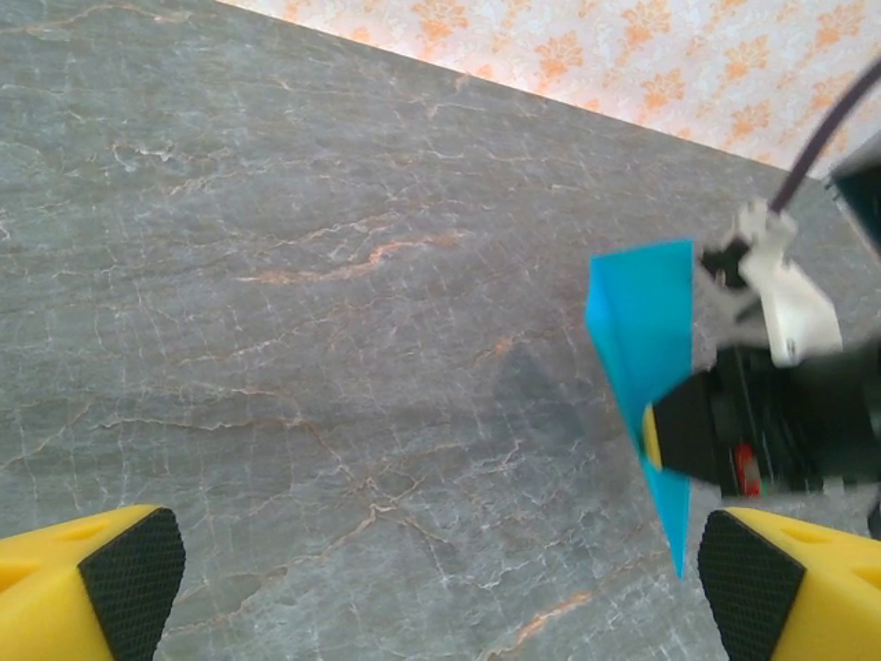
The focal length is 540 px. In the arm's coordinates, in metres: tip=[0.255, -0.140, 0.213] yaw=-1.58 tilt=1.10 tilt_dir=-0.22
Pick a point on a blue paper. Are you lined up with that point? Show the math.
Blue paper: at (640, 299)
Where the gripper would land if it went straight down: (280, 640)
Gap right in the picture ≈ 0.161 m
Gap up in the picture ≈ 0.166 m
Picture right, in the arm's axes = (cos(yaw), sin(yaw)) = (cos(-1.58), sin(-1.58)) = (-0.009, -1.000)
Picture up, in the arm's axes = (-sin(yaw), cos(yaw)) = (1.000, -0.009)
Move = gap right × picture right + gap up × picture up = 0.161 × (-0.009, -1.000) + 0.166 × (1.000, -0.009) = (0.165, -0.162) m
Goal = tip + move = (0.255, -0.140) + (0.165, -0.162) = (0.420, -0.302) m
Length of the move = √(0.165² + (-0.162)²) = 0.231 m
Lined up (within 0.02 m)? 0.231 ≥ 0.02, so no
